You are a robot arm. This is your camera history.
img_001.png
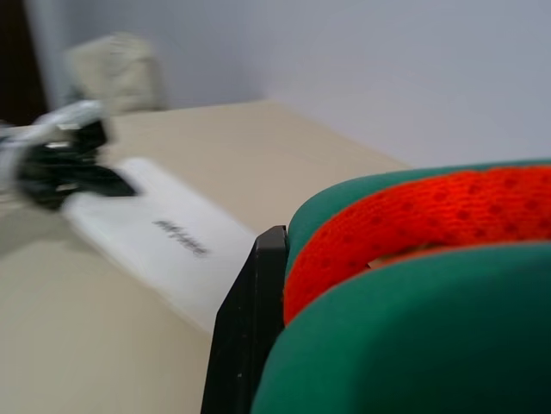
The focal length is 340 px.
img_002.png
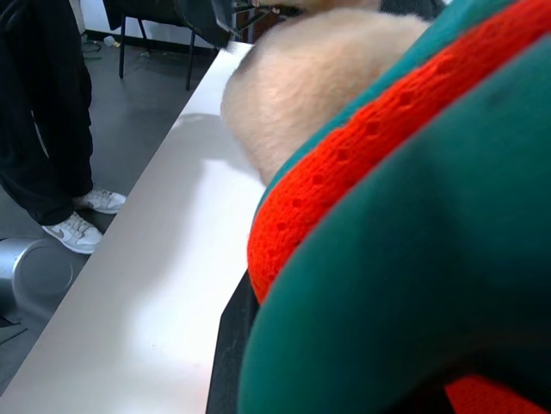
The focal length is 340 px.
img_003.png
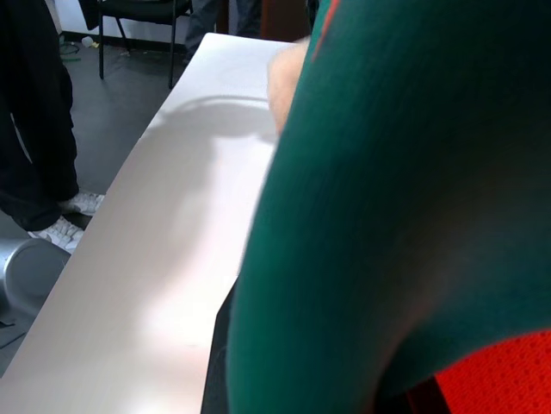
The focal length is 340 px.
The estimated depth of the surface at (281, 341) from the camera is 6.0 centimeters.
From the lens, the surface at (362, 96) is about 5.0 centimeters away.
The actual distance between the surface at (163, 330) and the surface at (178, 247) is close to 7.1 centimeters.
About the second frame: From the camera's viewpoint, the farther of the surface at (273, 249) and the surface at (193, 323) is the surface at (193, 323).
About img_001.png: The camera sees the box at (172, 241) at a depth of 34.8 centimeters.
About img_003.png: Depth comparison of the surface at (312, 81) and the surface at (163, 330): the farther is the surface at (163, 330).
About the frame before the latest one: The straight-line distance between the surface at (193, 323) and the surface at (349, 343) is 20.2 centimeters.
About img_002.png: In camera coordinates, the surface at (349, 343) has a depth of 5.8 centimeters.
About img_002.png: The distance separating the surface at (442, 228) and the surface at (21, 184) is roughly 110.3 centimeters.
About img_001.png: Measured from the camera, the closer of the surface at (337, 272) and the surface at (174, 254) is the surface at (337, 272).
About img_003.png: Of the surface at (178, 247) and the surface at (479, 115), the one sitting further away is the surface at (178, 247).
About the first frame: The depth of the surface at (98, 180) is 35.4 centimeters.
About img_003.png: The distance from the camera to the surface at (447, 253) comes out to 6.3 centimeters.
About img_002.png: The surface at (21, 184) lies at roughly 90.5 centimeters from the camera.
